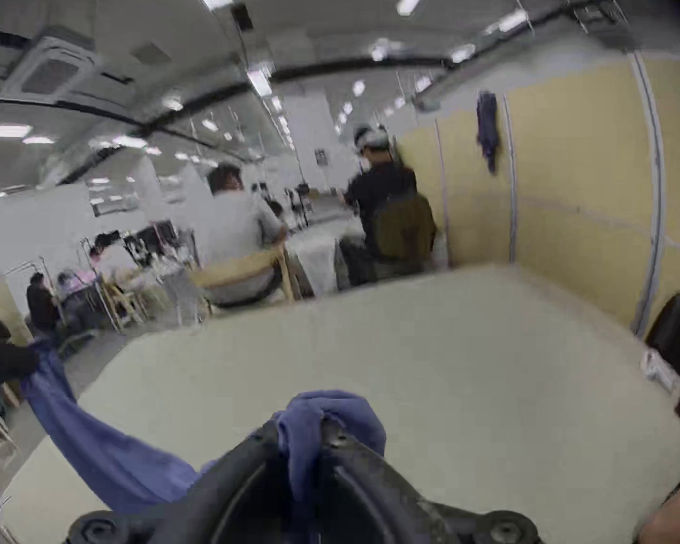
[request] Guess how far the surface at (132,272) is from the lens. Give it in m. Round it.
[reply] ~2.63 m
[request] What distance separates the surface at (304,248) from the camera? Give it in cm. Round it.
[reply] ~220 cm
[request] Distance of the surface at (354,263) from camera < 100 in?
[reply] yes
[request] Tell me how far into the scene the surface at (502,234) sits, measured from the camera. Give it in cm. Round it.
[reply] ~170 cm
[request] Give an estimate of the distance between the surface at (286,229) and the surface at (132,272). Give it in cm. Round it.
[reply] ~248 cm
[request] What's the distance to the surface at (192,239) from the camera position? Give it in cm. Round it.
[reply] ~137 cm
